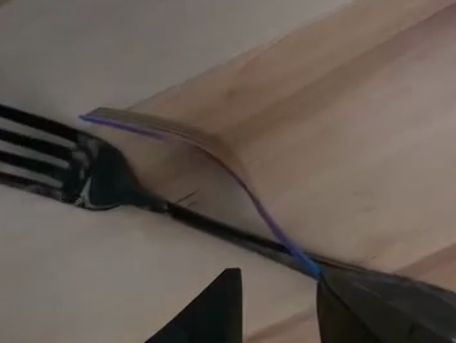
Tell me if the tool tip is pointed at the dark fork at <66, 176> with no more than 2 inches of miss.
no
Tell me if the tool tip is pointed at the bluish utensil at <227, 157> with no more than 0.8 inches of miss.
no
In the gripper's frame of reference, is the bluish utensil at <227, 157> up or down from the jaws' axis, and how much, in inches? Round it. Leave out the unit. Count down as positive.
-1
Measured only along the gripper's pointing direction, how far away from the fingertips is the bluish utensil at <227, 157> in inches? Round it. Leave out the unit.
2
